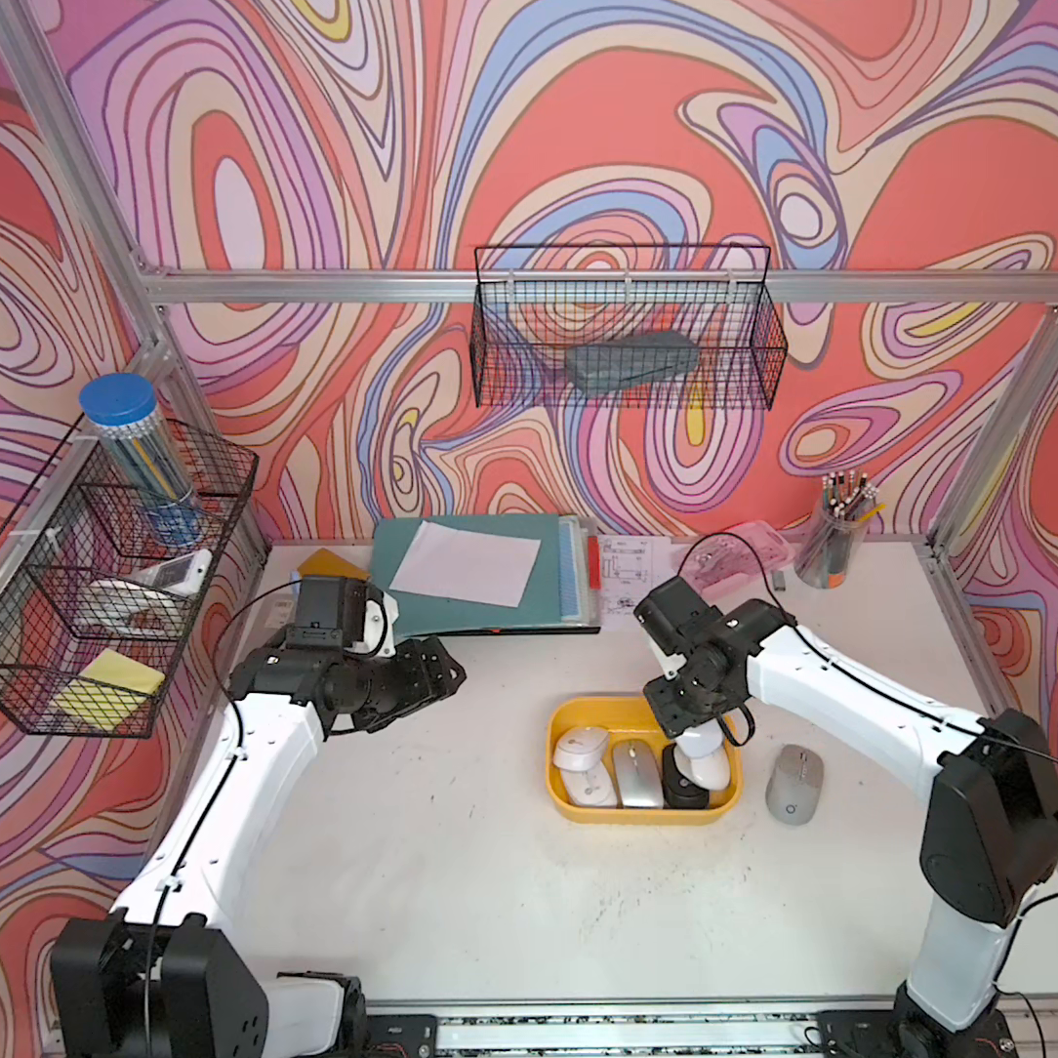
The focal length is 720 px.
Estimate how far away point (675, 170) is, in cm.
83.7
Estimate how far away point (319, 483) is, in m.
1.167
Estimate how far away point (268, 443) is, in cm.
111.2
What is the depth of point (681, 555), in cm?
119.8
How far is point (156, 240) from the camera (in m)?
0.875
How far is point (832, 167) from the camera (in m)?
0.836
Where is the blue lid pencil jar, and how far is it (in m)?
(134, 431), 0.724 m
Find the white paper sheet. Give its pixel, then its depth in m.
(450, 562), 1.166 m
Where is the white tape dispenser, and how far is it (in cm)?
(149, 599), 71.8 cm
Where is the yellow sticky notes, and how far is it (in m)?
(112, 687), 0.640 m
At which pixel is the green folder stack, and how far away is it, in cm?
(561, 591), 112.4 cm
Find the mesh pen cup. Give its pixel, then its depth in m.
(825, 558), 1.140 m
